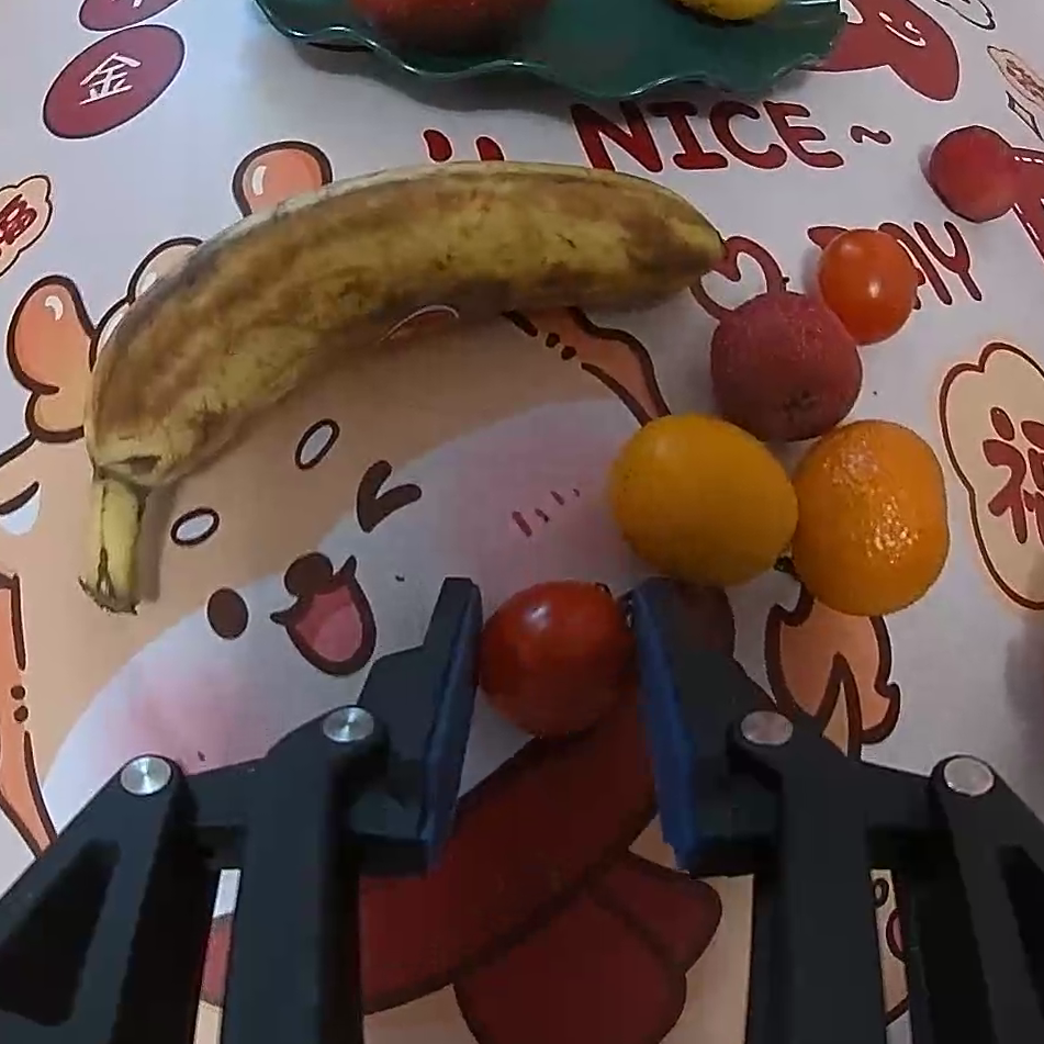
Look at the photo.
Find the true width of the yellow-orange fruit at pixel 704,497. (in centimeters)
Around 3.6 centimeters, I'd say.
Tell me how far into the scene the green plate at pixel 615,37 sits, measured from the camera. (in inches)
About 7.8 inches from the camera.
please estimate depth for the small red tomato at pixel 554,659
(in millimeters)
Roughly 106 millimeters from the viewpoint.
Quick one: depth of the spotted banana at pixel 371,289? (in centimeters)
It's 12.3 centimeters away.
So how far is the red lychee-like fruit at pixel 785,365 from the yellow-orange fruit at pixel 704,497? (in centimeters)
About 3.6 centimeters.
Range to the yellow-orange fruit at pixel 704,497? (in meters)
0.116 meters from the camera.
